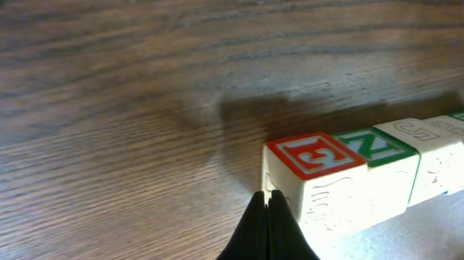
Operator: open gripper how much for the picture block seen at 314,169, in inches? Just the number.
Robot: 1.6
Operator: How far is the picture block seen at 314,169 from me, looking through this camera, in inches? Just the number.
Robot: 3.8
